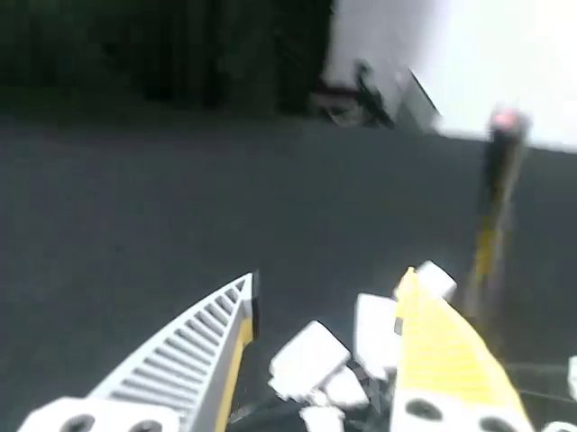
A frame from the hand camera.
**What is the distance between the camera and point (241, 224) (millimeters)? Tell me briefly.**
The scene depth at point (241, 224) is 363 millimetres.

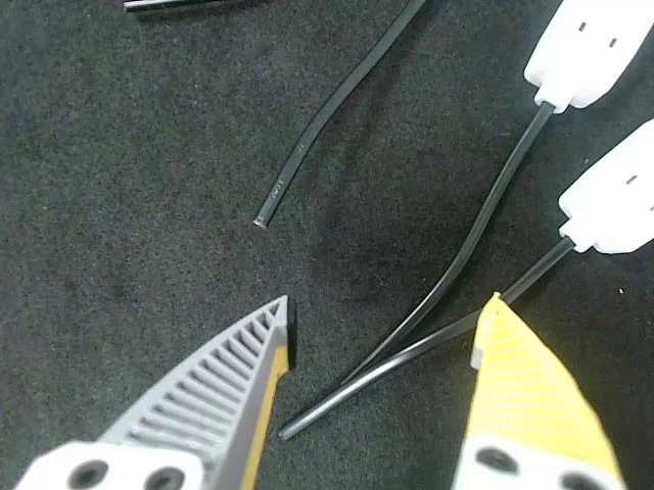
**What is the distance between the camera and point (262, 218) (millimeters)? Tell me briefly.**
The scene depth at point (262, 218) is 178 millimetres.

